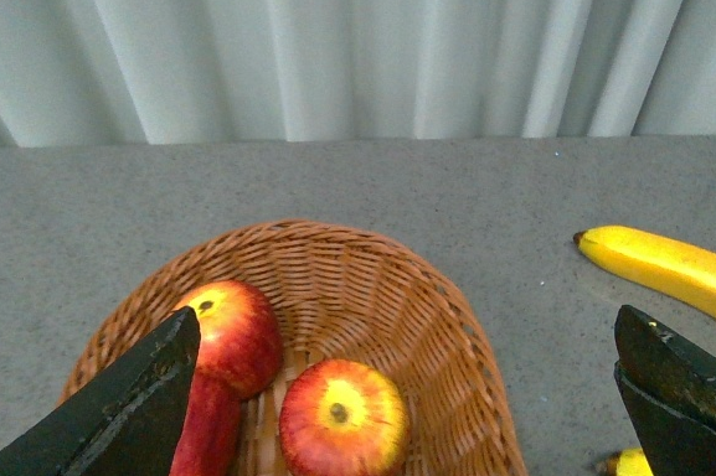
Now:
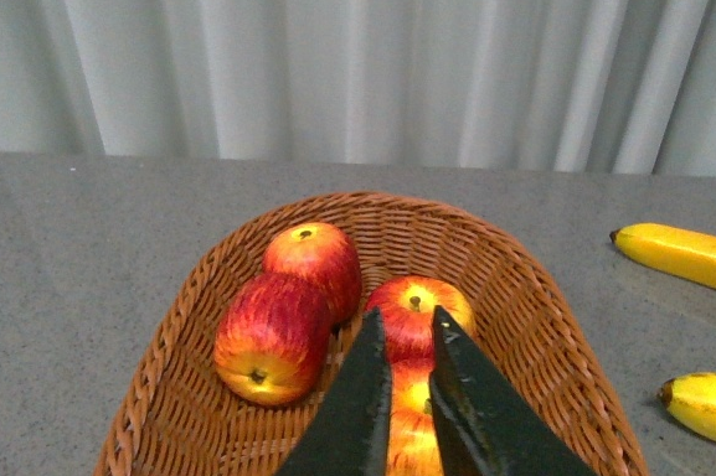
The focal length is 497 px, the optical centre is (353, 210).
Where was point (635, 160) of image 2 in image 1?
[615, 118]
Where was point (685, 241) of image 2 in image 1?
[654, 250]
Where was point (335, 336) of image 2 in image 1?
[255, 404]
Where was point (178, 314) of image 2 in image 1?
hidden
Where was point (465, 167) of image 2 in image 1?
[422, 139]
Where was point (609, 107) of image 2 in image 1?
[585, 64]
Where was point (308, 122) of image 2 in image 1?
[242, 96]
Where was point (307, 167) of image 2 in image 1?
[244, 151]
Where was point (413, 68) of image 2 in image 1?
[355, 31]
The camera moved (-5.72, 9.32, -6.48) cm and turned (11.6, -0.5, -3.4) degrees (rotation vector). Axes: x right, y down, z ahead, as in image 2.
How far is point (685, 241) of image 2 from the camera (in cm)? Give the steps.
Same point in image 1: (654, 250)
Lens distortion: small
Without the rotation = (654, 250) rotated by (-11.6, 0.5, 3.4) degrees = (667, 374)
Disparity in y = 374 − 241 = 133 px
Pixels from centre = 374 − 210 = 164 px
Depth = (focal length × move down − pixels from centre × move ahead) / disparity = (497 × 9.32 − 164 × (-6.48)) / 133 = (4632.04 − (-1062.72)) / 133 = 5694.76 / 133 = 42.8 cm
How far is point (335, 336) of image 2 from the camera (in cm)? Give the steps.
Same point in image 1: (255, 404)
Lens distortion: small
Without the rotation = (255, 404) rotated by (-11.6, 0.5, 3.4) degrees = (233, 524)
Disparity in y = 524 − 336 = 188 px
Pixels from centre = 524 − 210 = 314 px
Depth = (focal length × move down − pixels from centre × move ahead) / disparity = (497 × 9.32 − 314 × (-6.48)) / 188 = (4632.04 − (-2034.72)) / 188 = 6666.76 / 188 = 35.5 cm
